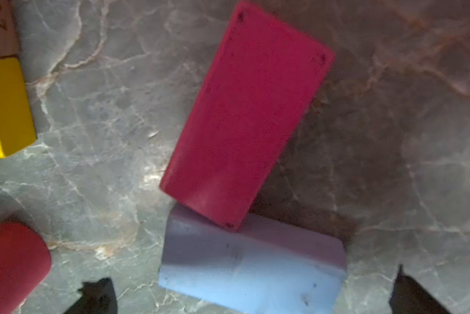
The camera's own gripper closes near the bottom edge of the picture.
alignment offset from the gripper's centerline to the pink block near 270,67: 0.4 centimeters right / 6.3 centimeters up
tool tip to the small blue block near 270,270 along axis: 0.9 centimeters
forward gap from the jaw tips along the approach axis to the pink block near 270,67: 1.7 centimeters
